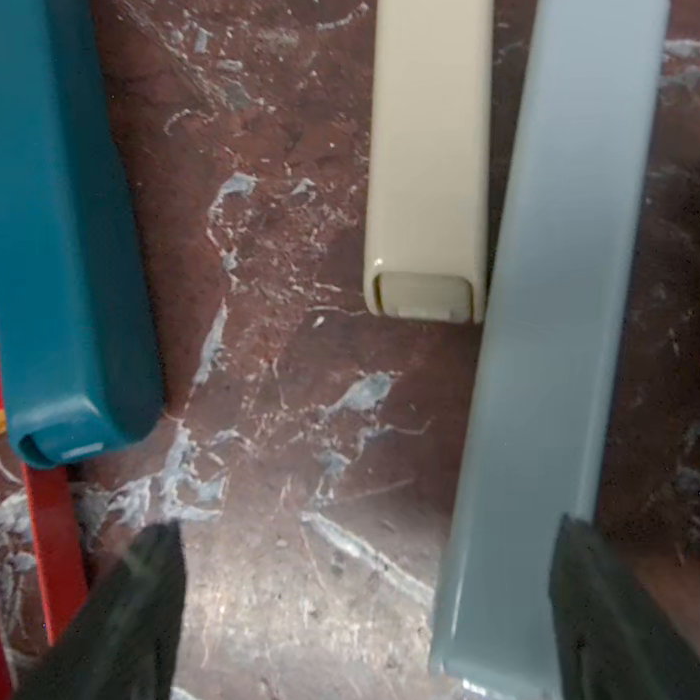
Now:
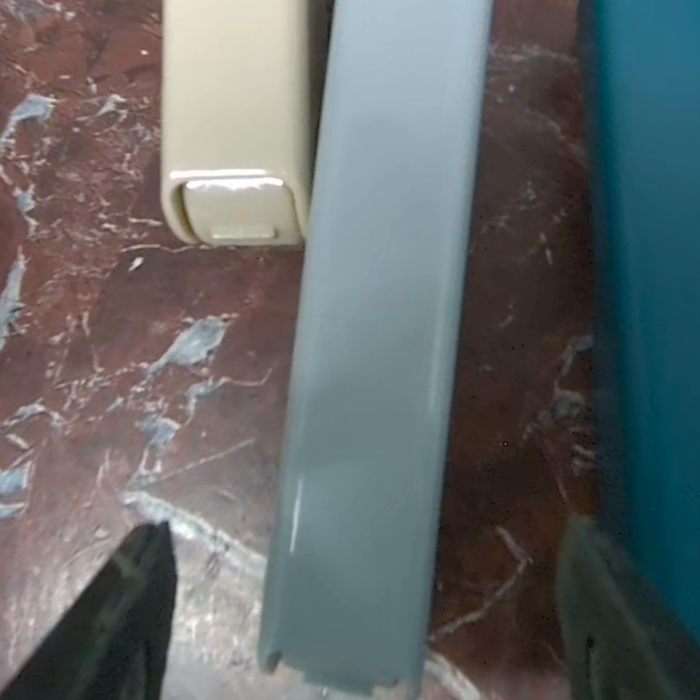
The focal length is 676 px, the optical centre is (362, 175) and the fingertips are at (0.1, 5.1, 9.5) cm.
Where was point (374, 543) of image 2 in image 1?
[523, 583]
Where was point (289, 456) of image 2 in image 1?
[461, 503]
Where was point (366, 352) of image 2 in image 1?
[530, 428]
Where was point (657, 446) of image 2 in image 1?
out of view
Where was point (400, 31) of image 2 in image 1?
[571, 171]
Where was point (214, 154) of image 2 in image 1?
[414, 256]
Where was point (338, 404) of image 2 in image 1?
[504, 467]
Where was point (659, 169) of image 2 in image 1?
out of view
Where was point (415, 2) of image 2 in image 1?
[586, 152]
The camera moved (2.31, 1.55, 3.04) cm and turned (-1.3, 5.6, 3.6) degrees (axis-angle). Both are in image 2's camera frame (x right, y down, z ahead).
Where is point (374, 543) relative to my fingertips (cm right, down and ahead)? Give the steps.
Same point in image 1: (523, 583)
Lens distortion: small
Without the rotation = (523, 583) rotated by (1.3, -5.6, -3.6) degrees = (477, 546)
Parallax in x = 477 - 374 = 103 px
Pixels from centre = 477 - 362 = 115 px
Depth = (focal length * move right - pixels from centre * move ahead) / parallax = (676 * 2.31 - 115 * 3.04) / 103 = (1561.56 - 349.6) / 103 = 1211.96 / 103 = 11.8 cm
Right of the camera ~ 0.2 cm
Down from the camera ~ 6.0 cm
Offset = (right, down, depth) - fingertips = (0.2, 6.0, 11.8) - (0.1, 5.1, 9.5) = (0.1, 0.9, 2.3) cm
Would closing now pinch that exact spot? no
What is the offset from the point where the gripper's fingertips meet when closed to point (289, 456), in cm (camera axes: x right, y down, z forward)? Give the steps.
Same point in image 1: (461, 503)
Lens distortion: small
Without the rotation = (461, 503) rotated by (1.3, -5.6, -3.6) degrees = (413, 476)
Parallax in x = 413 - 289 = 124 px
Pixels from centre = 413 - 362 = 51 px
Depth = (focal length * move right - pixels from centre * move ahead) / parallax = (676 * 2.31 - 51 * 3.04) / 124 = (1561.56 - 155.04) / 124 = 1406.52 / 124 = 11.3 cm
Right of the camera ~ -1.2 cm
Down from the camera ~ 4.4 cm
Offset = (right, down, depth) - fingertips = (-1.2, 4.4, 11.3) - (0.1, 5.1, 9.5) = (-1.3, -0.7, 1.8) cm
Would closing now pinch that exact spot? no
